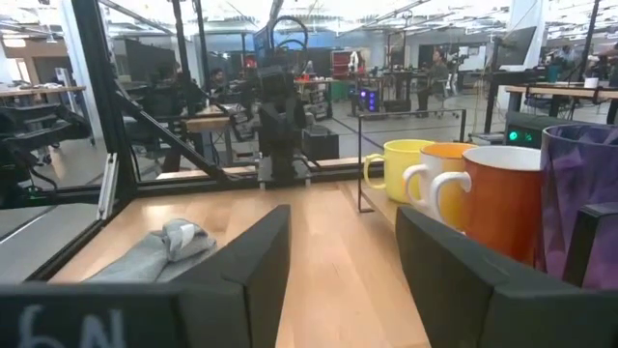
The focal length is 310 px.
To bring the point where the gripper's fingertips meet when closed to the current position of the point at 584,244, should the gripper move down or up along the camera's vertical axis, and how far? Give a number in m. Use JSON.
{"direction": "down", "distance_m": 0.021}

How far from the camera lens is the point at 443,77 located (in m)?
4.860

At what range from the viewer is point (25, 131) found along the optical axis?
783 millimetres

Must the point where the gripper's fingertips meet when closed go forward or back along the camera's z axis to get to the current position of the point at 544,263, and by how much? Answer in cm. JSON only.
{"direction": "forward", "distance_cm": 16.7}

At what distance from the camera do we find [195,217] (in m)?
0.598

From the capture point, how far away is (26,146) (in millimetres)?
718

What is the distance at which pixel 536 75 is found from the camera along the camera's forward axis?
3.078m

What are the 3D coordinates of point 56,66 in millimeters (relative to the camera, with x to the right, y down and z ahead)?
(-3341, -1443, 4111)

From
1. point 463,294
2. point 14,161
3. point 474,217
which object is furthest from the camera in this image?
point 14,161

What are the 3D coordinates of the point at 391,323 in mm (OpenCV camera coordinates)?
(91, 160, 334)

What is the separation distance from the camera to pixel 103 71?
0.622 m

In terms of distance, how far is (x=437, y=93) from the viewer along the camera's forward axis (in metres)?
4.909

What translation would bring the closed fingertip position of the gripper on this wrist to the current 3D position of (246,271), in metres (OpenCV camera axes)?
(-0.024, 0.002, -0.042)

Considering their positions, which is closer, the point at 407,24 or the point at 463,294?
the point at 463,294

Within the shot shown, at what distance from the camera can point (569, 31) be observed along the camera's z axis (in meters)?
3.726

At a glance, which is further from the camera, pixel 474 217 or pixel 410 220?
pixel 474 217

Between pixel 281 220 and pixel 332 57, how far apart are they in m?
4.956

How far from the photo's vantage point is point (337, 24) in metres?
4.622

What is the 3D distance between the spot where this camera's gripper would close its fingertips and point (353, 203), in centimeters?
54.2

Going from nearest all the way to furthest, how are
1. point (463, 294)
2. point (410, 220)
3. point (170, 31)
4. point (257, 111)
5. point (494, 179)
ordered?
point (463, 294) → point (410, 220) → point (494, 179) → point (257, 111) → point (170, 31)

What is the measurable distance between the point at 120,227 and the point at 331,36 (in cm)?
466.3

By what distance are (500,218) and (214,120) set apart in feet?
5.921

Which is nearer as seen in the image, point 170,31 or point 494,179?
point 494,179

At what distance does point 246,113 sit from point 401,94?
4810 mm

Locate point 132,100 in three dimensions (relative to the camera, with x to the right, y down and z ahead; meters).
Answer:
(-0.384, -0.164, 0.681)

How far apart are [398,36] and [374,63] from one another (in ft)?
1.750

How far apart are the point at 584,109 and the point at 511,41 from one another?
1.083m
